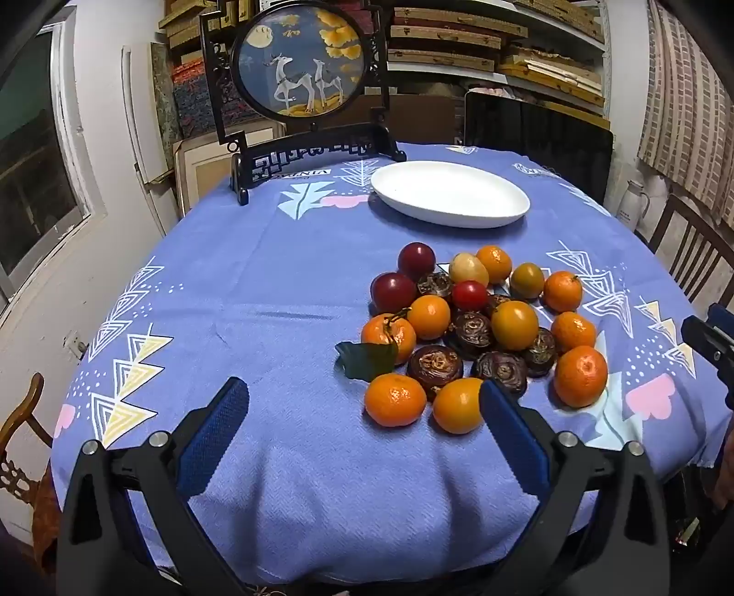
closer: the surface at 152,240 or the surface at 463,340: The surface at 463,340.
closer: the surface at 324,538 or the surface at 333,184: The surface at 324,538.
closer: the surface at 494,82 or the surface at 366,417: The surface at 366,417.
